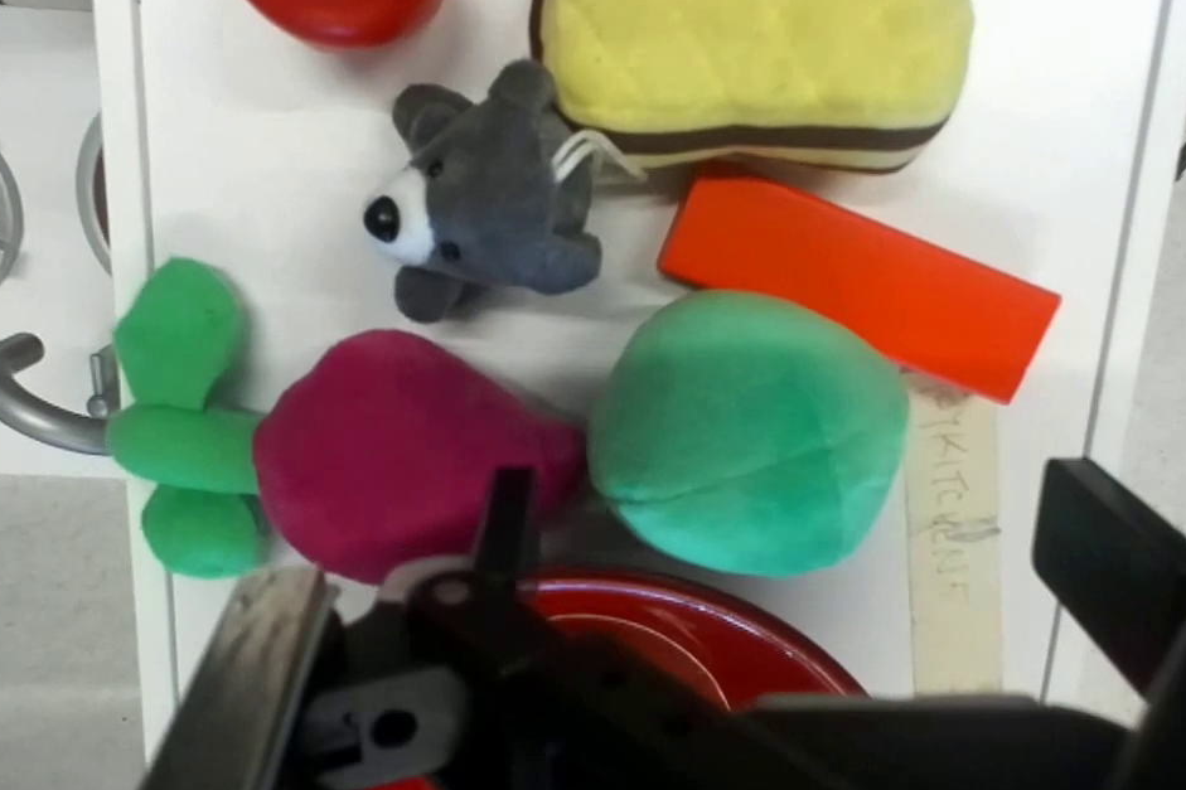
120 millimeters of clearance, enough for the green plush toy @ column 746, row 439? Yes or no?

Yes.

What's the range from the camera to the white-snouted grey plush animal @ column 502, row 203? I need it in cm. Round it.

17 centimeters.

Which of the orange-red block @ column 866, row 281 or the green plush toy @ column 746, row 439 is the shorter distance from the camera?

The green plush toy.

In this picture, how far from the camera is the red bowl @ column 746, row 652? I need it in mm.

218 millimeters.

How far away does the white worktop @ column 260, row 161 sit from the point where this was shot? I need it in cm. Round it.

22 centimeters.

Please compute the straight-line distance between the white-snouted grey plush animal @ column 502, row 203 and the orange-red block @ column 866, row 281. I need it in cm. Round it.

9 centimeters.

